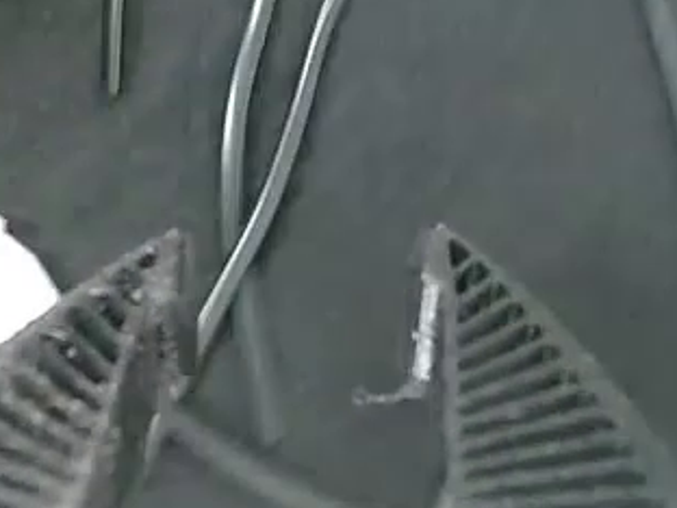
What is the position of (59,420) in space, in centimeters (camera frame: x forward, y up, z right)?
(9.7, -1.6, -2.7)

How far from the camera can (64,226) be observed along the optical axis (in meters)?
0.20

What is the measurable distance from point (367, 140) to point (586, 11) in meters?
0.06

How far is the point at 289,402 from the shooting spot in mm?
212

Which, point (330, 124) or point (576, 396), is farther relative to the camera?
point (330, 124)

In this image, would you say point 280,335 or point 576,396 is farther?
point 280,335

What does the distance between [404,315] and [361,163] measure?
0.03m

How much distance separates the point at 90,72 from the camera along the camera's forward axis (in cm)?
19.9

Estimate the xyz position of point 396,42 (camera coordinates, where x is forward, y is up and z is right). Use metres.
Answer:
(0.213, 0.046, 0.013)

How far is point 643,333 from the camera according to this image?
229 millimetres

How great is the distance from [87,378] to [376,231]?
0.12 m

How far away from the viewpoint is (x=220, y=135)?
0.675 feet

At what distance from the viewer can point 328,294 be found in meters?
0.21

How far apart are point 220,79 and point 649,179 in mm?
100

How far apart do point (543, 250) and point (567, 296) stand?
0.01 m

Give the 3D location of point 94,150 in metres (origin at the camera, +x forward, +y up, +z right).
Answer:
(0.200, 0.021, -0.050)

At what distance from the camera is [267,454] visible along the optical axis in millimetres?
212

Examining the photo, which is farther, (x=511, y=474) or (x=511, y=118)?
(x=511, y=118)

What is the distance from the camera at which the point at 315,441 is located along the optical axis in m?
0.21

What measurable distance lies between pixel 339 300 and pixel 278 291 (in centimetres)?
1.3

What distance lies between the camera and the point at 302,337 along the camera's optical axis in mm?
212
